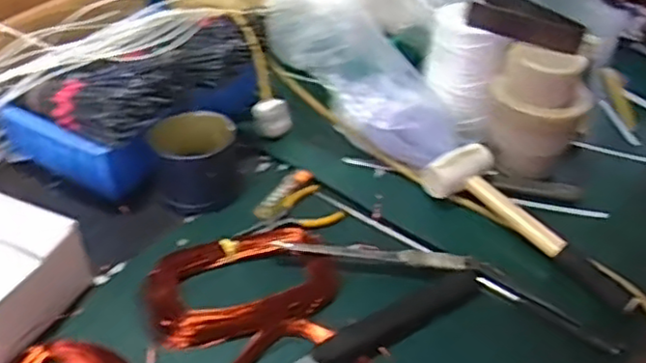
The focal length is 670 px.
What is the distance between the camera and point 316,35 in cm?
78.0

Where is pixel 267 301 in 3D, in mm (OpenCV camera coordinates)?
(-55, 119, 666)

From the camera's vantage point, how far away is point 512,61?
785 mm

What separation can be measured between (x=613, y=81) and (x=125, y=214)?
0.79 metres

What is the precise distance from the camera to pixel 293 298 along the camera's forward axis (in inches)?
26.31

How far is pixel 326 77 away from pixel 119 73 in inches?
9.69

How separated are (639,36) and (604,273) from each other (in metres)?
0.60

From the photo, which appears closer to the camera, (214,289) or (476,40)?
(214,289)

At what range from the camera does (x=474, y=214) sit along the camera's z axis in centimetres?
77.6

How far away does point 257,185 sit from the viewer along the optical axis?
0.84m

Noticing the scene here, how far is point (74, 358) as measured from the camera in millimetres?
587

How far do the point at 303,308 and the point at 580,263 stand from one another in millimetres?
302

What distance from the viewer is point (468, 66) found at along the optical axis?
818mm

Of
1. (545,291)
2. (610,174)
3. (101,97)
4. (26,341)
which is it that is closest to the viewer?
(26,341)

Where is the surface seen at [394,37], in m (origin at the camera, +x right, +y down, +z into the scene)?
(0.105, -0.212, 0.990)

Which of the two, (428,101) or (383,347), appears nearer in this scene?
(383,347)

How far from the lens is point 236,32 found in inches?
34.01

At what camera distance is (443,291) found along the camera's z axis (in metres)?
0.69

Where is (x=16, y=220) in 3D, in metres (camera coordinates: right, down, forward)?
(-0.311, 0.040, 0.683)

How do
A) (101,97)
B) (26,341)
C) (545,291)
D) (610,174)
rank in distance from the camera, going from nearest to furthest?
1. (26,341)
2. (545,291)
3. (101,97)
4. (610,174)

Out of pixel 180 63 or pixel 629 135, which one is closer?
pixel 180 63

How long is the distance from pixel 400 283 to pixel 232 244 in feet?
0.59

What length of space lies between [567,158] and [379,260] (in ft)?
1.05
